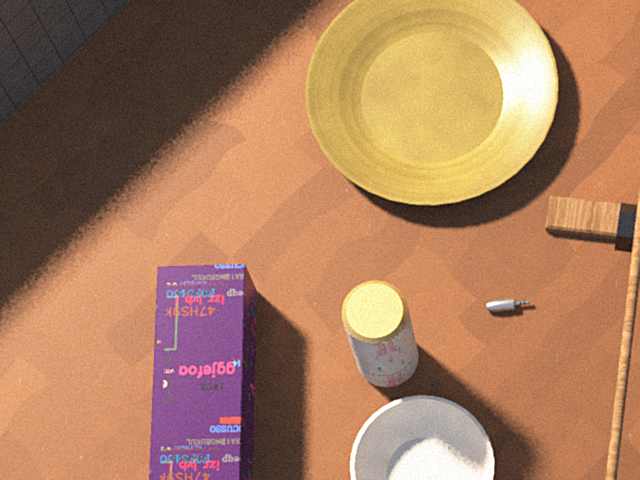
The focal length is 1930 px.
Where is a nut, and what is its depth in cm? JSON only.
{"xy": [626, 227], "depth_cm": 144.7}
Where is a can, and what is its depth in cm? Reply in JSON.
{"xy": [380, 333], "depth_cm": 151.9}
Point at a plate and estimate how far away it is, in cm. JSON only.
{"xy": [431, 96], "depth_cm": 172.7}
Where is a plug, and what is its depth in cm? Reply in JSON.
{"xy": [504, 304], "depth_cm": 164.6}
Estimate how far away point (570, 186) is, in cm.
168.7
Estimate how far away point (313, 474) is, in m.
1.62
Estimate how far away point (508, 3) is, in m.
1.73
